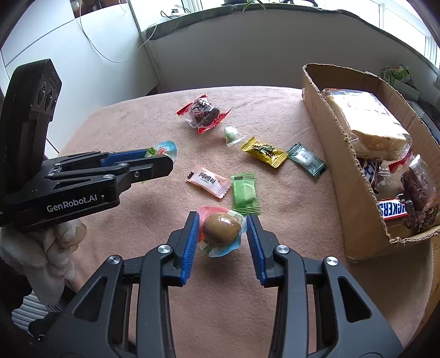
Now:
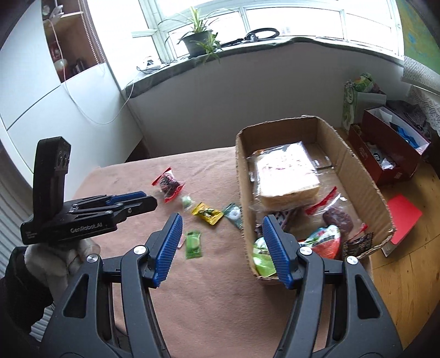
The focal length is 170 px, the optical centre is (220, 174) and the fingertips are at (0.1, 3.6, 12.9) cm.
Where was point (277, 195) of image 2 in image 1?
[375, 135]
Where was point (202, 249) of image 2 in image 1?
[260, 203]
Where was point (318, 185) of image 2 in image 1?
[406, 138]
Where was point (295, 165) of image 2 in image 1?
[380, 112]
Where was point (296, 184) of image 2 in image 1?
[388, 130]
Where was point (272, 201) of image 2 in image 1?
[368, 142]
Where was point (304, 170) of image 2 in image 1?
[390, 119]
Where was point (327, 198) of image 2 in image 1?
[406, 158]
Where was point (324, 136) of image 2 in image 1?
[387, 98]
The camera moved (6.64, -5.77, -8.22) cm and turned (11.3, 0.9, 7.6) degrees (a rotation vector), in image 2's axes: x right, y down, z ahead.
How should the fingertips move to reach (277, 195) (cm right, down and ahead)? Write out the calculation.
Match in image 1: (375, 135)
Lens distortion: too large to triangulate
Depth by eye ≈ 19.4 cm
Right of the camera ≈ 6.8 cm
Down from the camera ≈ 2.5 cm
Offset = (right, down, depth) - fingertips = (6.8, 2.5, 19.4) - (0.1, 3.6, 12.9) = (6.7, -1.1, 6.5) cm
Between the fingers? no
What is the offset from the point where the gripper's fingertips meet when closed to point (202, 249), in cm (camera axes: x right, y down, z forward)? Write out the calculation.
Match in image 1: (260, 203)
Lens distortion: small
Corrected for the turn = (260, 203) rotated by (-11.3, -0.9, -7.6) degrees = (265, 233)
Shift in x = 265 - 202 = 63 px
Pixels from centre = 265 - 220 = 45 px
Depth = (focal length * move right - pixels from centre * move ahead) / shift = (170 * 6.64 - 45 * (-8.22)) / 63 = (1128.8 - (-369.9)) / 63 = 1498.7 / 63 = 23.8 cm
Right of the camera ≈ -2.7 cm
Down from the camera ≈ 11.4 cm
Offset = (right, down, depth) - fingertips = (-2.7, 11.4, 23.8) - (0.1, 3.6, 12.9) = (-2.8, 7.8, 10.9) cm
Between the fingers? no
